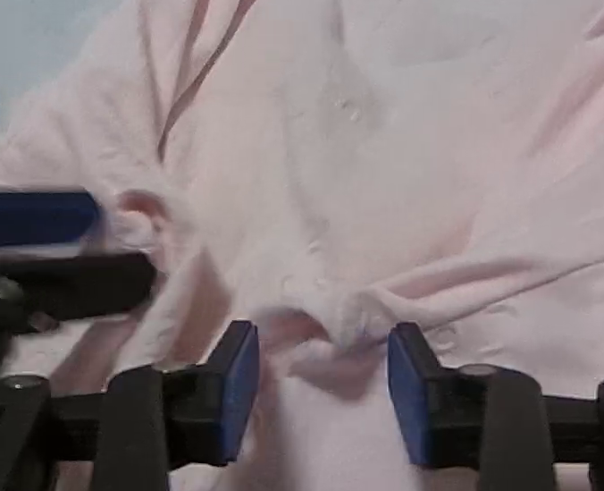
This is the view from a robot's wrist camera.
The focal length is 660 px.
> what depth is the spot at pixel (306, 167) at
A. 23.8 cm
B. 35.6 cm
A.
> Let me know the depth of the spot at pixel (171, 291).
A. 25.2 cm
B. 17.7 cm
B.
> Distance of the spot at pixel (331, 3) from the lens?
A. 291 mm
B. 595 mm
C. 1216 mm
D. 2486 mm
A.
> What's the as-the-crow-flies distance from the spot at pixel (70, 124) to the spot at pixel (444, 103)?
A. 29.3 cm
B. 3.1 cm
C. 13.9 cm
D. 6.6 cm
C.
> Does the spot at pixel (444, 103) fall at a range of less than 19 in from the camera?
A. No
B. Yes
B.
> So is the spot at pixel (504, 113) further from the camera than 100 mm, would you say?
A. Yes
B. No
A.
